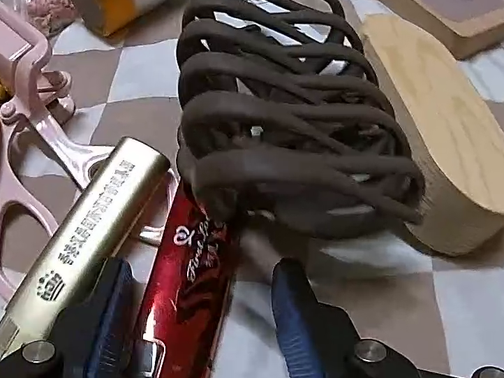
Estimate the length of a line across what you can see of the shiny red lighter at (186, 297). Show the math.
True size ≈ 2.2 cm
Edge pixels: (146, 287), (227, 307)
Apparent size = √((227 − 146)² + (307 − 287)²) = 83 px
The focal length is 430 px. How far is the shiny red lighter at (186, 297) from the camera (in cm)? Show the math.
Depth = focal length × true size / apparent size = 430 × 2.2 / 83 = 11.4 cm
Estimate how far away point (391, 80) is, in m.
0.121
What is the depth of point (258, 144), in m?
0.092
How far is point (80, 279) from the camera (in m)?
0.116
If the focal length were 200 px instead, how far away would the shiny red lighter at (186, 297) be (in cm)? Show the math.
Depth = focal length × true size / apparent size = 200 × 2.2 / 83 = 5.3 cm
